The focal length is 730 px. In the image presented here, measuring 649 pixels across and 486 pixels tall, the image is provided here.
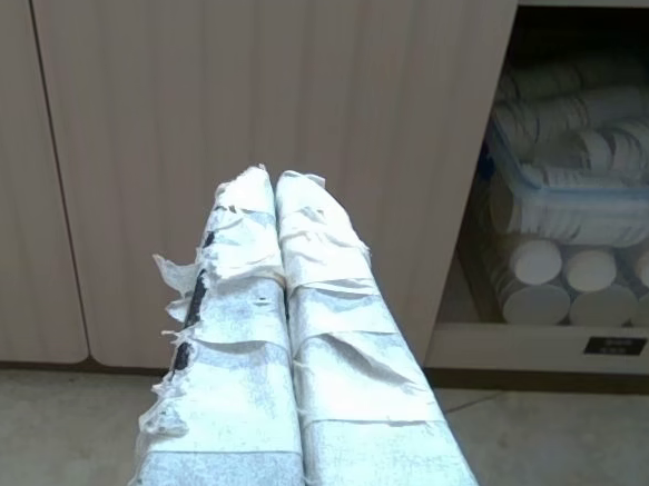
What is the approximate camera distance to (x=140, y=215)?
0.764 meters

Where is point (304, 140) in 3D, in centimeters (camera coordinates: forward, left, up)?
(72.0, 2.3, 10.1)

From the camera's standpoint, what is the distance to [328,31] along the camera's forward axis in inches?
25.56

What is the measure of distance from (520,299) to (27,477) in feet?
2.130

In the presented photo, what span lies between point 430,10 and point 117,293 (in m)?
0.463

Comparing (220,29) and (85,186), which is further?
(85,186)

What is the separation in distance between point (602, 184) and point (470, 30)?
0.323 m

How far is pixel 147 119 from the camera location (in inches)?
27.10

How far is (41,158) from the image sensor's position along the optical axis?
0.706 meters

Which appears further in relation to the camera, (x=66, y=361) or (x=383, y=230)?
(x=66, y=361)

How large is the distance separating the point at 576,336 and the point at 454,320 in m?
0.149

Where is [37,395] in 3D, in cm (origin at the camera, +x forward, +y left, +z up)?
(92.0, 38.3, -20.4)

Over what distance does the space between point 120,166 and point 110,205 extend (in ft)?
0.173

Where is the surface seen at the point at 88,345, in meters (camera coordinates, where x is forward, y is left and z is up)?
(0.888, 0.300, -0.131)

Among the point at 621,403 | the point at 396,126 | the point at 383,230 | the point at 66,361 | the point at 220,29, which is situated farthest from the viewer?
the point at 621,403

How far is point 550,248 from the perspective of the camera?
36.07 inches

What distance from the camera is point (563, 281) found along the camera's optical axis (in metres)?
0.953

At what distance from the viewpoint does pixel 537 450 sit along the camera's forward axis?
94.9cm

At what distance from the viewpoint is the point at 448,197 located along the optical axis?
0.778 metres

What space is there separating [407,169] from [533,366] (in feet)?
1.221

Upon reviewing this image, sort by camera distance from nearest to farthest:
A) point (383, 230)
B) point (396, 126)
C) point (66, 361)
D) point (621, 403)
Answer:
point (396, 126)
point (383, 230)
point (66, 361)
point (621, 403)

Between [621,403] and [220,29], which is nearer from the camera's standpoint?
[220,29]

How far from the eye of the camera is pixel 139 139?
702 millimetres
